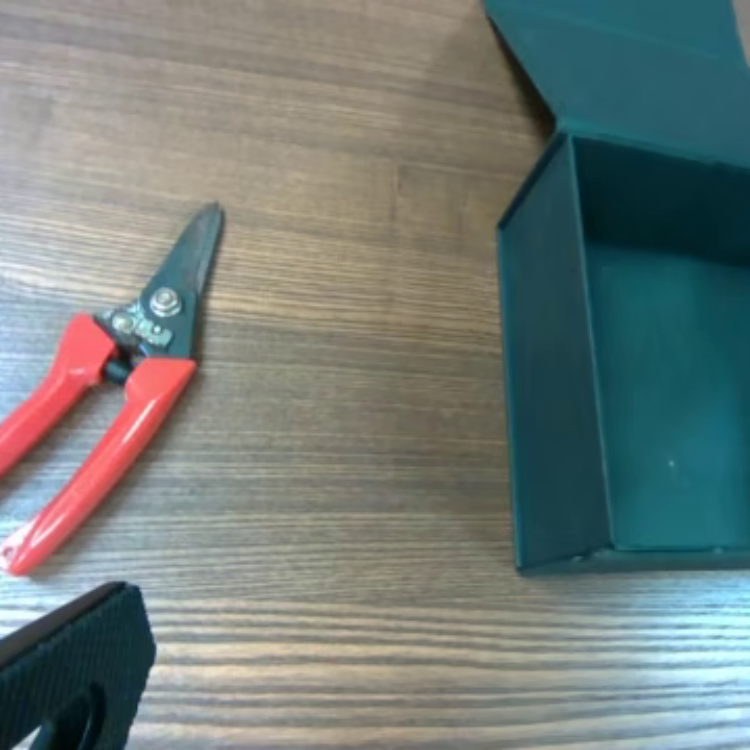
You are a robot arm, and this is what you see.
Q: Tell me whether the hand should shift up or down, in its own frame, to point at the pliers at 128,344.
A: Down.
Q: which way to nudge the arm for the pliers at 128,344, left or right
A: Left.
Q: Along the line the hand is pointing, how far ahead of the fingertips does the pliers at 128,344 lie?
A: 17.7 centimeters.
